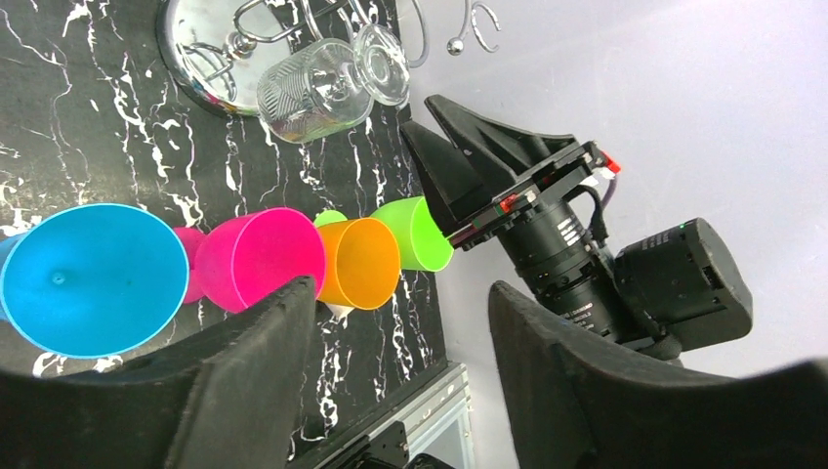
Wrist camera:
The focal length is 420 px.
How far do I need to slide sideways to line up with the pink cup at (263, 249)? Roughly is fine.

Probably 12 cm left.

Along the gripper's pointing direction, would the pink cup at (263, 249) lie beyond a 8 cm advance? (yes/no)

yes

